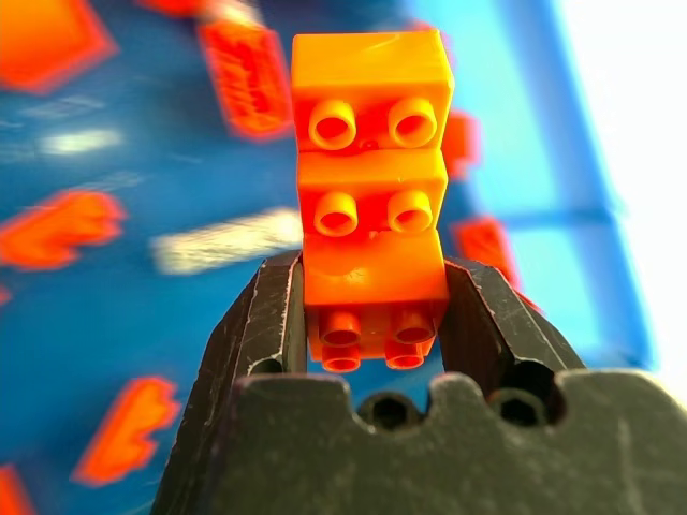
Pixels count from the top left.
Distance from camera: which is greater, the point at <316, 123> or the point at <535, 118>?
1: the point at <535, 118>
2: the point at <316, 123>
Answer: 1
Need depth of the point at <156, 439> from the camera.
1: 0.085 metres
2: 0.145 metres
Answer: 2
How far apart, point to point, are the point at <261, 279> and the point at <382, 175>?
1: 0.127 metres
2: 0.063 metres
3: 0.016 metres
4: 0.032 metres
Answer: 4
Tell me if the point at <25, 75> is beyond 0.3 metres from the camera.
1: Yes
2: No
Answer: 2
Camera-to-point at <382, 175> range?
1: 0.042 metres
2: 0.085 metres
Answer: 2
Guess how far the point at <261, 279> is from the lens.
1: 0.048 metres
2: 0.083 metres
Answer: 2
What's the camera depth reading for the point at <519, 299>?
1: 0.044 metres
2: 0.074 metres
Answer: 2
